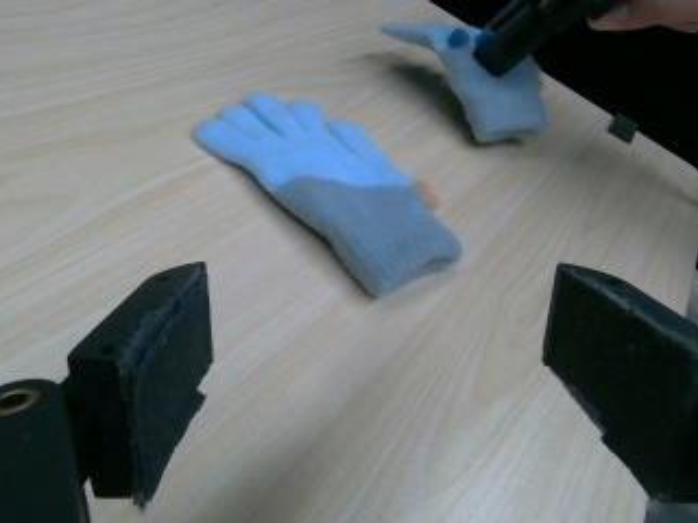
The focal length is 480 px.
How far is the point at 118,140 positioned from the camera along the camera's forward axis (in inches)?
8.16

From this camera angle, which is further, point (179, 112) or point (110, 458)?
point (179, 112)

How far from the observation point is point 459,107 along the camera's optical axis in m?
0.333

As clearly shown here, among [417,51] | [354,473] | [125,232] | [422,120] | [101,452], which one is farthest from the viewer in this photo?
[417,51]

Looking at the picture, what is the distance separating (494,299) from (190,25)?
244 mm

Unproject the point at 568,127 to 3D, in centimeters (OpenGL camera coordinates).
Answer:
(17.1, 10.5, -37.1)

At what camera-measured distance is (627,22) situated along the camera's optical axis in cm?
25.7

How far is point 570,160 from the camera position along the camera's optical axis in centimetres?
33.6

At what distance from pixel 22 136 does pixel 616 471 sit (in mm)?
269

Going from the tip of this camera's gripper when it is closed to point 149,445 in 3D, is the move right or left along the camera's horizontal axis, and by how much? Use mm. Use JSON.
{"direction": "left", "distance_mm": 36}

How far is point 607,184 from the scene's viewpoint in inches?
12.98

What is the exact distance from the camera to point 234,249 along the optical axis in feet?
0.620

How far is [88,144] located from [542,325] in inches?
8.47

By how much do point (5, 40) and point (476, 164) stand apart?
0.850 feet

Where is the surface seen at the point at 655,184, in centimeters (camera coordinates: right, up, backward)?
(22.7, 5.7, -35.4)

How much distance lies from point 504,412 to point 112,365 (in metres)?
0.154

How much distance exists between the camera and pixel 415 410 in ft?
0.551

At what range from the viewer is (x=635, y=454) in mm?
76

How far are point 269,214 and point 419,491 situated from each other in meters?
0.124

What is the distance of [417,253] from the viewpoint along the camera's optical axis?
19.6 cm

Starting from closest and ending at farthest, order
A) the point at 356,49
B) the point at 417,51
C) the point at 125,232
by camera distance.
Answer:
the point at 125,232
the point at 356,49
the point at 417,51

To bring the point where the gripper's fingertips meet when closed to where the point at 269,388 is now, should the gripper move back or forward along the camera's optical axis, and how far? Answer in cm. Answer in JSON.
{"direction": "forward", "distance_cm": 4.2}

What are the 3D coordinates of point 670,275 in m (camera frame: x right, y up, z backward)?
(0.188, -0.008, -0.278)

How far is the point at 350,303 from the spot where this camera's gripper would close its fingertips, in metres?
0.077

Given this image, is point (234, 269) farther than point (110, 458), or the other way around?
point (234, 269)

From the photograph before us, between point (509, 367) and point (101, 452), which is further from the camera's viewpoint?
point (509, 367)

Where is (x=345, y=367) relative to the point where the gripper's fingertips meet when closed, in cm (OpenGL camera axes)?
(-0.8, -3.0, -5.7)
